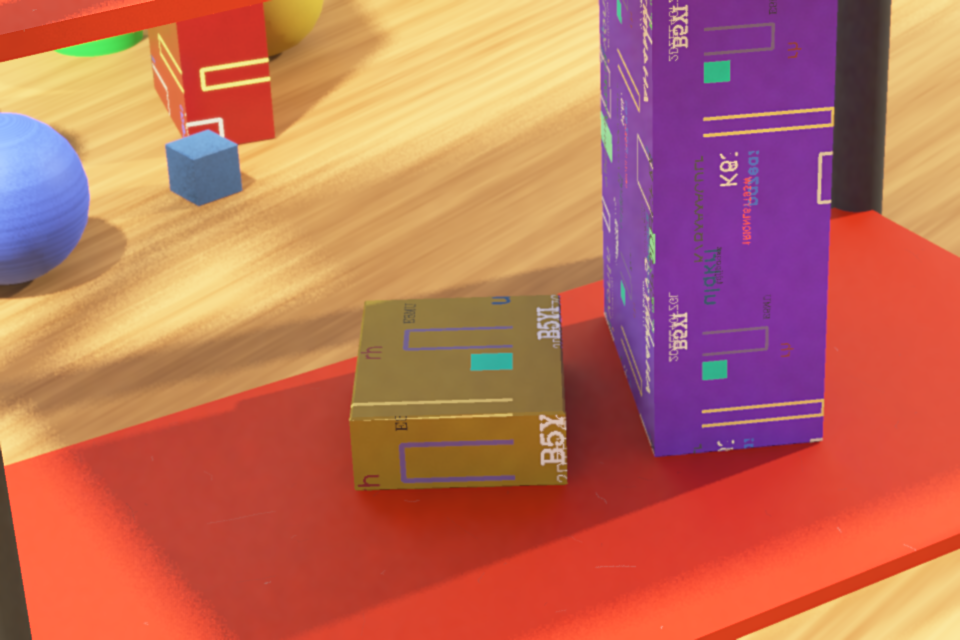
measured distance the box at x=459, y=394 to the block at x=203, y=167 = 25 cm
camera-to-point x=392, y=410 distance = 72 cm
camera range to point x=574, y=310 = 84 cm
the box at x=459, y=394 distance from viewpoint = 73 cm
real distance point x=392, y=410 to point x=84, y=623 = 12 cm
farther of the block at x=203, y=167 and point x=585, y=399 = the block at x=203, y=167
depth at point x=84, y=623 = 67 cm
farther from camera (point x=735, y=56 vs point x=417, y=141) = point x=417, y=141
